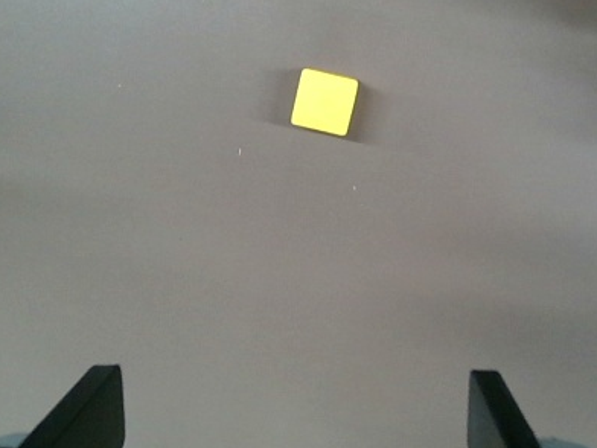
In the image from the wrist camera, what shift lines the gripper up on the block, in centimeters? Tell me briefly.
Approximately 0cm to the right and 8cm up.
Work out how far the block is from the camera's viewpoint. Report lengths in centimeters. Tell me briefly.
Estimated at 51cm.
